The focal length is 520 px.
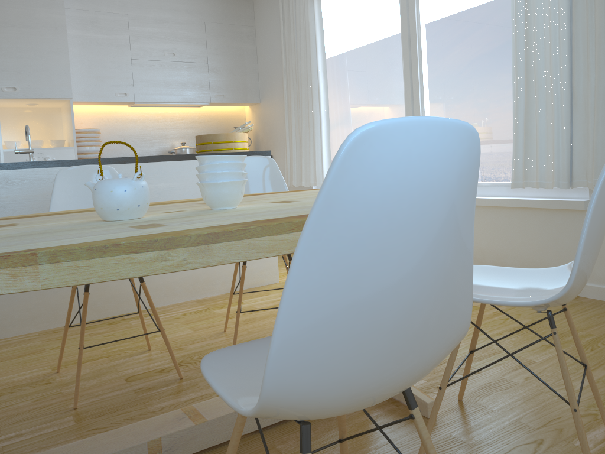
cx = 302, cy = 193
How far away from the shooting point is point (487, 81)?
3455 mm

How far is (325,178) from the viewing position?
26.3 inches

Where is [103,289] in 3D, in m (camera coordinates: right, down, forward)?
(-1.18, 0.57, 3.11)

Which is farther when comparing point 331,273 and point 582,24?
point 582,24

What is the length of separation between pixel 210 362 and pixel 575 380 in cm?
150

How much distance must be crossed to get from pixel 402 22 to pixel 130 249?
140 inches

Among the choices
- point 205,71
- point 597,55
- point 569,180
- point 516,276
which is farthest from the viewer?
point 205,71

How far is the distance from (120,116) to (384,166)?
5239 mm

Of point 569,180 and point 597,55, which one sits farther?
point 569,180

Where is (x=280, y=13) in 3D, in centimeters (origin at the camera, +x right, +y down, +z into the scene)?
(-22, -180, 524)

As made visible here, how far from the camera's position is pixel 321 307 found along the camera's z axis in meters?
0.71

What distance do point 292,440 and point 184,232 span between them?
92cm

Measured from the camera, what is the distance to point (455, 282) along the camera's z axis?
86cm

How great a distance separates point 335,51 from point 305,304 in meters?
4.36

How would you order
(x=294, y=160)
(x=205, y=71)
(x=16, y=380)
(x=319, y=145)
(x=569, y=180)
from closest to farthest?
(x=16, y=380) → (x=569, y=180) → (x=319, y=145) → (x=294, y=160) → (x=205, y=71)

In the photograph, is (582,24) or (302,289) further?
(582,24)

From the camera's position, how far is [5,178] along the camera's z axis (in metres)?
2.83

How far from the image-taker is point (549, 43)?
287cm

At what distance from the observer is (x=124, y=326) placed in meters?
2.92

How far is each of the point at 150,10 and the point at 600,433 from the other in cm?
508

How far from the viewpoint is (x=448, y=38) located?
3.70m

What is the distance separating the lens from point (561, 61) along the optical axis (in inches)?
111

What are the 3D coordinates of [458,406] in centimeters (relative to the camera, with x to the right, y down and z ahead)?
(52, 71, 176)
